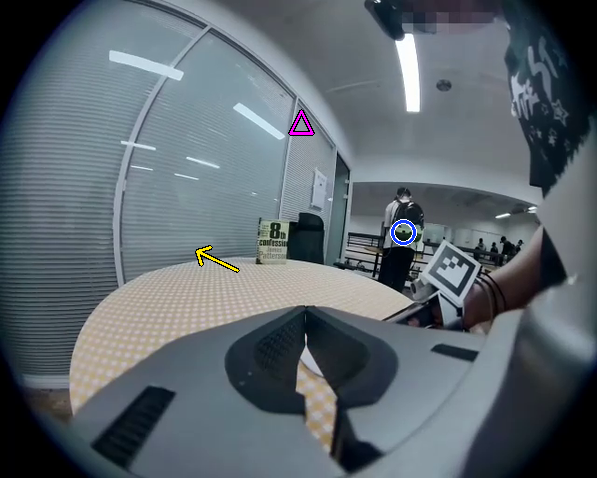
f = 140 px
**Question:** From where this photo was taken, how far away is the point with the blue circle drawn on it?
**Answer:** 4.0 feet.

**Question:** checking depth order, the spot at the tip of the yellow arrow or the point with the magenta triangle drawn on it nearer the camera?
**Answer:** The spot at the tip of the yellow arrow.

